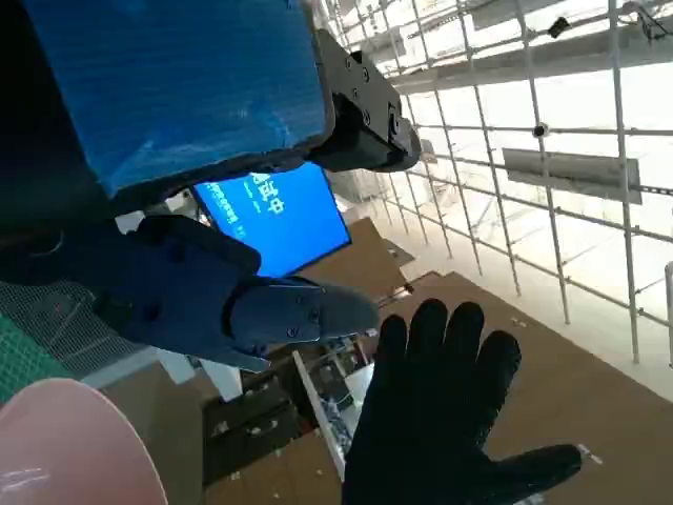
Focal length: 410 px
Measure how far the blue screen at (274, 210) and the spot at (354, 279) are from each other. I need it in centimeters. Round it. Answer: 263 cm
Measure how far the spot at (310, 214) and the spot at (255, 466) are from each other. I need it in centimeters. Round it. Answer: 172 cm
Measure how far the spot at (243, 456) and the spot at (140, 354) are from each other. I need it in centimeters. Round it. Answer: 140 cm
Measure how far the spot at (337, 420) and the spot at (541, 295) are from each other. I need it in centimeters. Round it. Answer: 217 cm
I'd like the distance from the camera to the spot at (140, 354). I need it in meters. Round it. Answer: 1.17 m
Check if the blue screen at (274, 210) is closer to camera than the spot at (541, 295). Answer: Yes
